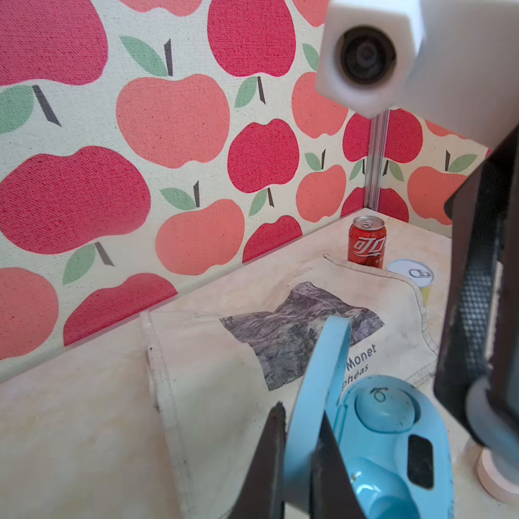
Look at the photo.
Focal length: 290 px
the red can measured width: 0.060 meters
